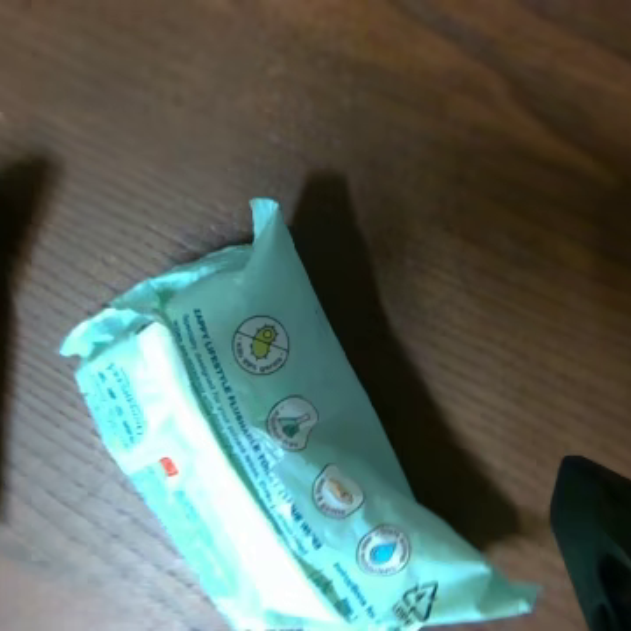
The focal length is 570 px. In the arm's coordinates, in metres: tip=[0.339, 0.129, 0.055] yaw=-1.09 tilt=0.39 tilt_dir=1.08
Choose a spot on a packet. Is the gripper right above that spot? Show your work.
Packet: at (242, 432)
Spot straight below the gripper: (282, 458)
Offset right in the image ≈ -0.010 m
Offset up in the image ≈ 0.005 m
Image right, in the arm's axes = (cos(yaw), sin(yaw)) = (cos(-1.09), sin(-1.09)) = (0.462, -0.887)
Image up, in the arm's axes = (-sin(yaw), cos(yaw)) = (0.887, 0.462)
Move = offset right * image right + offset up * image up = -0.010 * (0.462, -0.887) + 0.005 * (0.887, 0.462) = (0.000, 0.011) m
Target = tip + move = (0.339, 0.129) + (0.000, 0.011) = (0.339, 0.140) m
Distance to move = sqrt(0.000^2 + 0.011^2) = 0.011 m
Lined up (within 0.02 m)? 0.011 < 0.02, so yes
